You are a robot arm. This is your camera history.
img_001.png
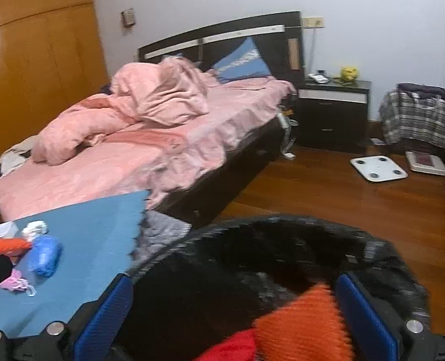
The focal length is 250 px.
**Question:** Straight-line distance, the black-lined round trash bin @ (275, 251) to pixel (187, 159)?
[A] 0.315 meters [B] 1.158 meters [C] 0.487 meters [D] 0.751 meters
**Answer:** [D] 0.751 meters

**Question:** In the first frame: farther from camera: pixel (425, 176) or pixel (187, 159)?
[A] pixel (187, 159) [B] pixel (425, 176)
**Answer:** [B] pixel (425, 176)

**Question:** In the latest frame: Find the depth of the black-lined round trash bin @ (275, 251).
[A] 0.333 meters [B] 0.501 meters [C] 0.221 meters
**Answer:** [A] 0.333 meters

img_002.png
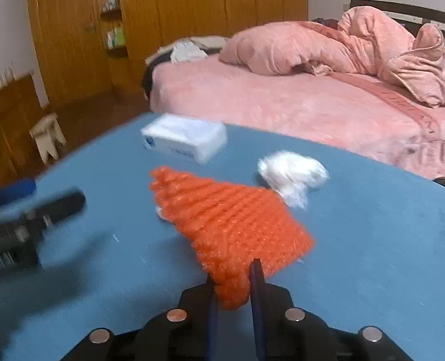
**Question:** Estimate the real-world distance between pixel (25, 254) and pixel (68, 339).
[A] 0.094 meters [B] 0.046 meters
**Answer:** [A] 0.094 meters

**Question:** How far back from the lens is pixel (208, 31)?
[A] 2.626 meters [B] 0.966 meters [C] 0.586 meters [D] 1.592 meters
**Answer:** [A] 2.626 meters

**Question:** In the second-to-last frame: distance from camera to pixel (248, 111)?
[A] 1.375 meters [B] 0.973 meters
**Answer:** [A] 1.375 meters

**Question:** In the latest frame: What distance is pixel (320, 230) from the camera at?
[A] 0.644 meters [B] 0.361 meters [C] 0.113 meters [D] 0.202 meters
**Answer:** [D] 0.202 meters

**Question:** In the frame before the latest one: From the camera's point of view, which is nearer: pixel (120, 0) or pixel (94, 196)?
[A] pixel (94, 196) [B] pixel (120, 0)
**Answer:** [A] pixel (94, 196)

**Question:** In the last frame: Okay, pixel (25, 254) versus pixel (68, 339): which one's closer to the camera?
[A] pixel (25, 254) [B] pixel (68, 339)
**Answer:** [A] pixel (25, 254)

